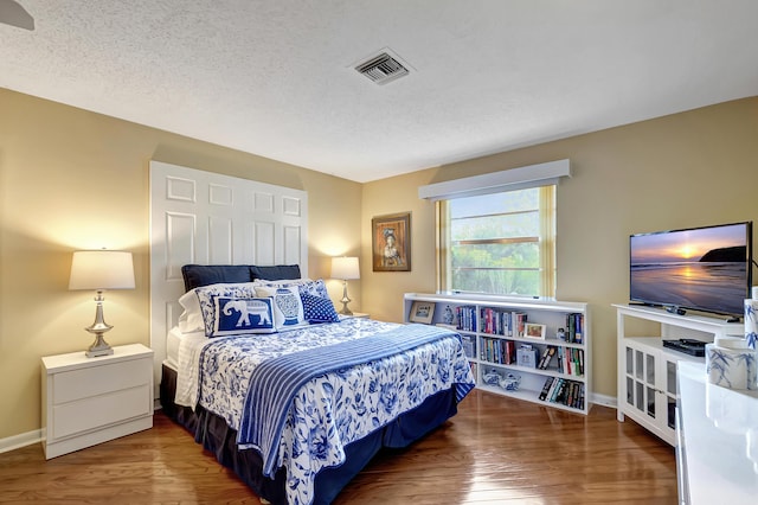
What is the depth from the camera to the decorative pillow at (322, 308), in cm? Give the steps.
Opposite edges: (303, 314), (338, 314)
True span across the line of sight ≈ 31.0 cm
Span in the image = 338 - 303 = 35 px
Focal length ≈ 350 px
Depth = focal length · true span / span in the image = 350 · 31.0 / 35 = 310.0 cm
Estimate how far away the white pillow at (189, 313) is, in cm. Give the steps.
Opposite edges: (191, 289), (198, 332)
True span across the line of sight ≈ 35.0 cm
Span in the image = √((198 - 191)² + (332 - 289)²) = 44 px
Depth = focal length · true span / span in the image = 350 · 35.0 / 44 = 278.4 cm
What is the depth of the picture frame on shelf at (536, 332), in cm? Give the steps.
Opposite edges: (523, 331), (546, 331)
True span across the line of sight ≈ 21.3 cm
Span in the image = 546 - 523 = 23 px
Depth = focal length · true span / span in the image = 350 · 21.3 / 23 = 324.1 cm
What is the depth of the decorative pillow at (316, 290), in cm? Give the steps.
Opposite edges: (297, 285), (327, 289)
True span across the line of sight ≈ 28.9 cm
Span in the image = √((327 - 297)² + (289 - 285)²) = 30 px
Depth = focal length · true span / span in the image = 350 · 28.9 / 30 = 337.2 cm
